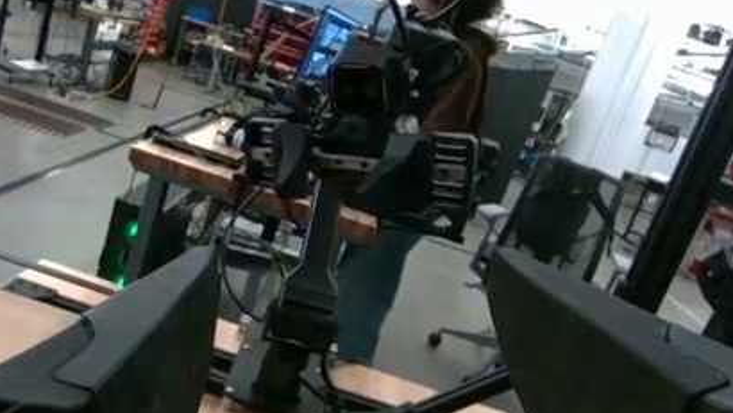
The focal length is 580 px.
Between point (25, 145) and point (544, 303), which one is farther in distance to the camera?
point (25, 145)

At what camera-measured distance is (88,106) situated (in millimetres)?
4956

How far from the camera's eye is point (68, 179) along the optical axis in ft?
11.103

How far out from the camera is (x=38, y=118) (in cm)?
423.7

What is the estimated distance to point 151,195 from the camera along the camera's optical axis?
5.758 feet

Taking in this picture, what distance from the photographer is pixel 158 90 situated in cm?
537.5

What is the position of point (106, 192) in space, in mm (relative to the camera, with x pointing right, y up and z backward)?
(-1595, 86, -3408)

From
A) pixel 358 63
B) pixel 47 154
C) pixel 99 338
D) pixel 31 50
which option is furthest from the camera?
pixel 31 50

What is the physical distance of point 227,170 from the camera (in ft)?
5.711

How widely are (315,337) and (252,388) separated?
103 millimetres

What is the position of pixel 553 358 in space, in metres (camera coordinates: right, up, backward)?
(0.026, -0.022, -0.087)

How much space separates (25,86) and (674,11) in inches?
215.01

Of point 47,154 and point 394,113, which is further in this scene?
point 47,154

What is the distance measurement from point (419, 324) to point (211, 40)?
3366 millimetres

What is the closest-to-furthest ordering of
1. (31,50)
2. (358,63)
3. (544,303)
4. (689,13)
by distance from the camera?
(544,303) → (358,63) → (689,13) → (31,50)

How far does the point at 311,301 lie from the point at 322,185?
14.6 cm

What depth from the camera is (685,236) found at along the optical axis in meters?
0.654

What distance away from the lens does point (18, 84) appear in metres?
4.858

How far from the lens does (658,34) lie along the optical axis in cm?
465.8

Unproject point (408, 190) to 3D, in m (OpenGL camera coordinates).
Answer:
(0.032, 0.013, -0.473)

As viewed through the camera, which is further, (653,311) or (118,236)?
(118,236)

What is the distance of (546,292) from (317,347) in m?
0.643

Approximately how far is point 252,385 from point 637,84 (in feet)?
15.638
